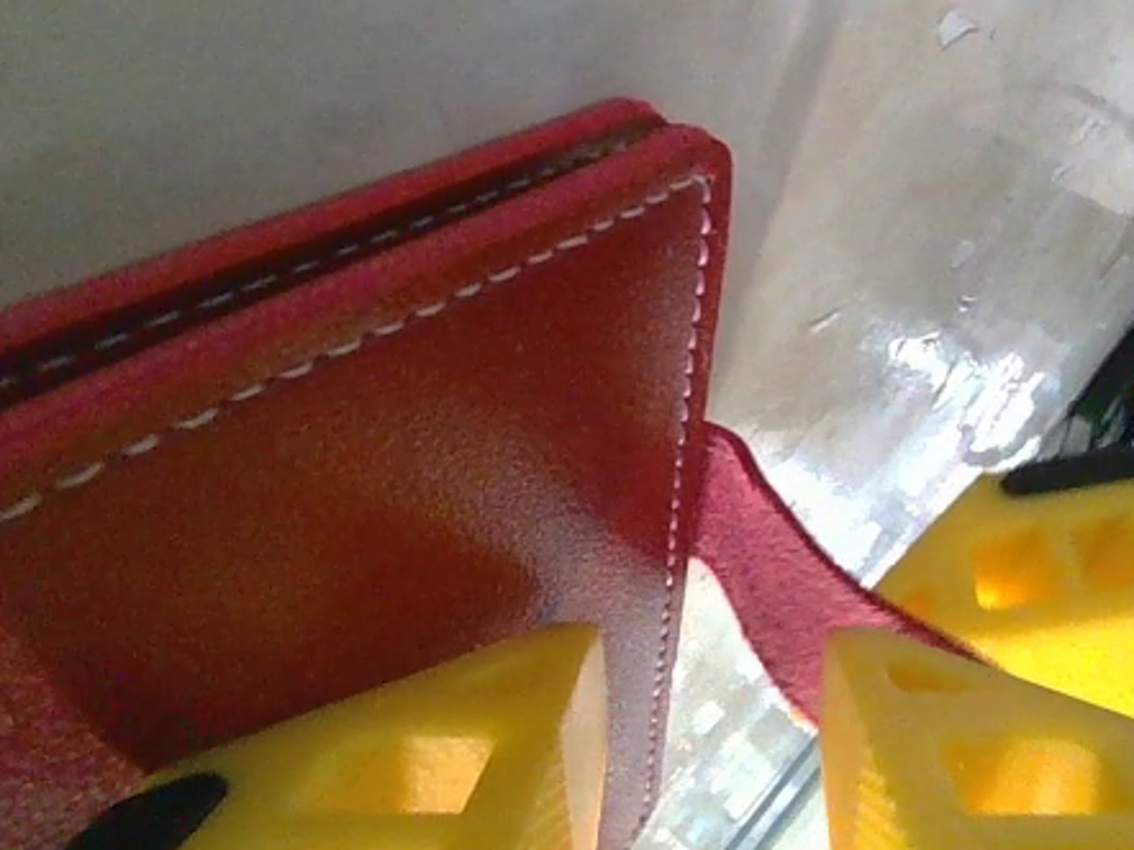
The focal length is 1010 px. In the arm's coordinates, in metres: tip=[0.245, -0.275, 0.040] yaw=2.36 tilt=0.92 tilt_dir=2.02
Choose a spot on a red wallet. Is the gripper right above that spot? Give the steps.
Red wallet: pixel (227, 484)
Where the gripper would land: (594, 584)
Offset right in the picture ≈ -0.027 m
Offset up in the picture ≈ 0.041 m
Picture right, in the arm's axes = (cos(yaw), sin(yaw)) = (cos(2.36), sin(2.36)) = (-0.710, 0.704)
Picture up, in the arm's axes = (-sin(yaw), cos(yaw)) = (-0.704, -0.710)
Move = offset right * picture right + offset up * picture up = -0.027 * (-0.710, 0.704) + 0.041 * (-0.704, -0.710) = (-0.010, -0.048) m
New position = tip + move = (0.245, -0.275) + (-0.010, -0.048) = (0.235, -0.323) m
Length of the move = sqrt((-0.010)^2 + (-0.048)^2) = 0.049 m
Lined up (within 0.02 m)? 0.049 >= 0.02, so no
